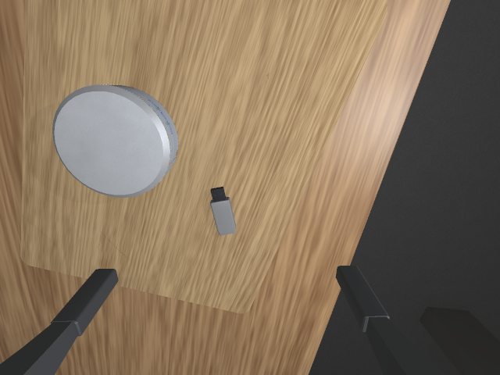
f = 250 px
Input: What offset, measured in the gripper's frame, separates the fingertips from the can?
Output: 8.6 cm to the left, 4.8 cm up, 8.6 cm forward
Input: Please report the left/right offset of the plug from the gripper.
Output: 1.3 cm to the left
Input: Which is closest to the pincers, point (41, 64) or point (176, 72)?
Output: point (176, 72)
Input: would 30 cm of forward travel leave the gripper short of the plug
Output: no
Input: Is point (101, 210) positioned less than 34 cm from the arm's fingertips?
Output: yes
